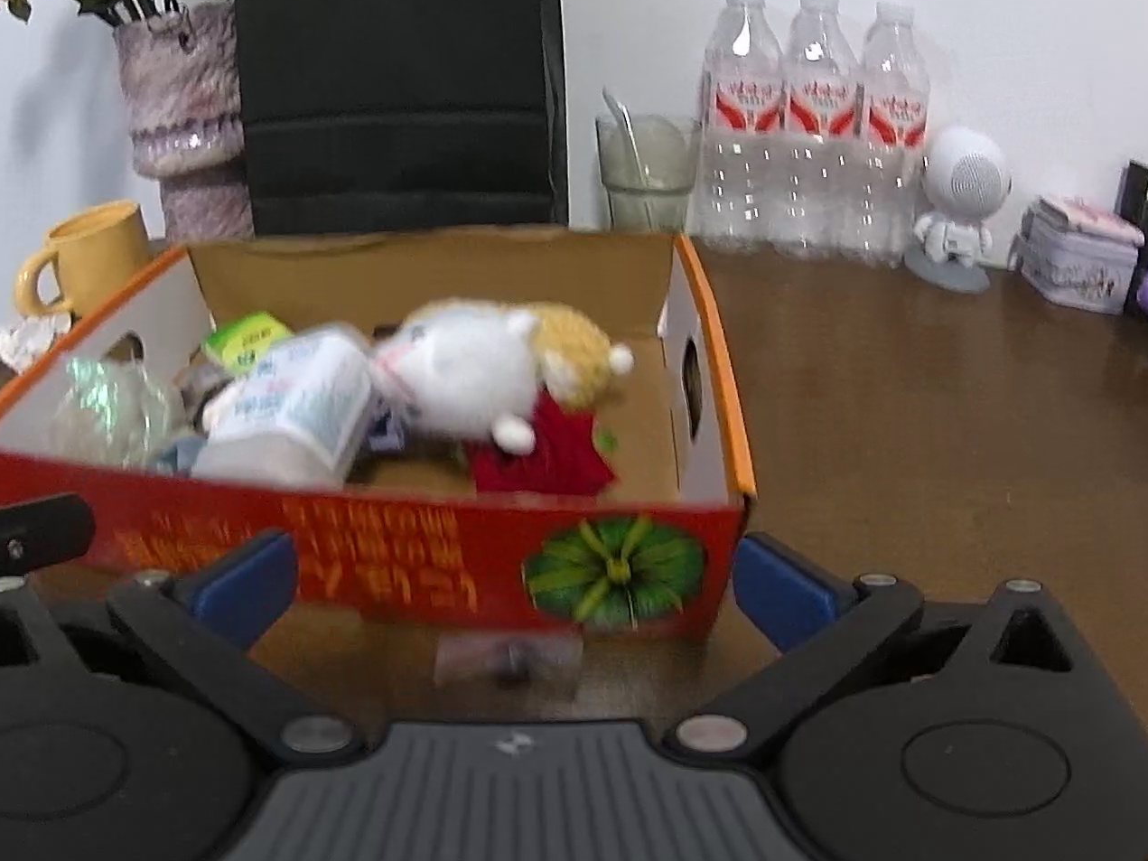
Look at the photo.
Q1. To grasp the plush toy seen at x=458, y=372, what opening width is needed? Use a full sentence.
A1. From the image, the width of the plush toy seen at x=458, y=372 is estimated at 6.2 cm.

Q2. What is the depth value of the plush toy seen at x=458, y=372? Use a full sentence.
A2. The distance between the camera and the plush toy seen at x=458, y=372 comes out to 23.6 cm.

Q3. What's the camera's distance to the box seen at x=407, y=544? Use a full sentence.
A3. From the viewpoint of this photo, the box seen at x=407, y=544 is 21.2 cm away.

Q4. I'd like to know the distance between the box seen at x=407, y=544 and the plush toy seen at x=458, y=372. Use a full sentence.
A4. The straight-line distance between the box seen at x=407, y=544 and the plush toy seen at x=458, y=372 is 6.2 cm.

